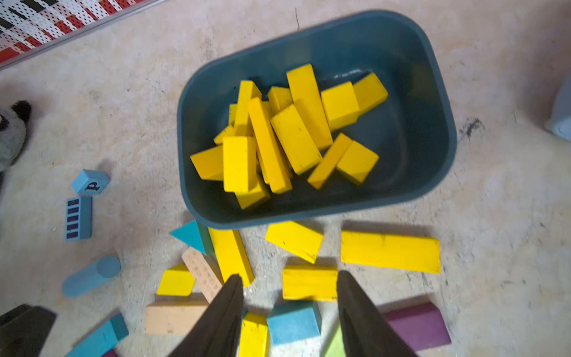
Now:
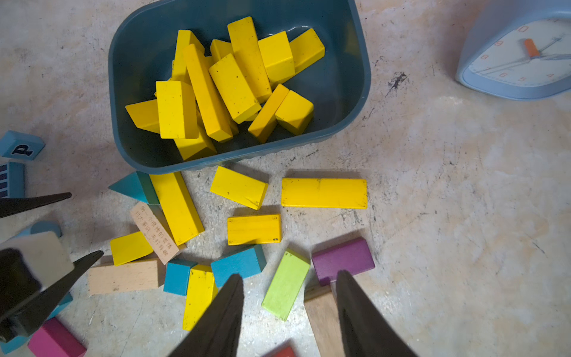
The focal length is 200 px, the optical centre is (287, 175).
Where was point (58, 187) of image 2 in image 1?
[120, 221]
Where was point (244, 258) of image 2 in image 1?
[302, 317]
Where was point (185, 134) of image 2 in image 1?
[248, 188]
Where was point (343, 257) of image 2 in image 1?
[410, 324]
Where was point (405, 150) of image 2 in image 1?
[482, 207]
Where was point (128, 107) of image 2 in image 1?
[192, 157]
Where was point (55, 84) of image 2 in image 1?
[121, 124]
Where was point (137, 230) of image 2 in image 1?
[188, 271]
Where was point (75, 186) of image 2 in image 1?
[135, 221]
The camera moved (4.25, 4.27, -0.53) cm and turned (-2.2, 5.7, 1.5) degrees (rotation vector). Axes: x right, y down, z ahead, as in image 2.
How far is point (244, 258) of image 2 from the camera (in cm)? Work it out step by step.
In image 1: (302, 317)
Lens distortion: small, but non-square pixels can throw off triangulation
Estimated depth ≈ 20.8 cm
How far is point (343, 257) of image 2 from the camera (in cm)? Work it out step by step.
In image 1: (410, 324)
Lens distortion: small, but non-square pixels can throw off triangulation
Estimated depth ≈ 20.7 cm
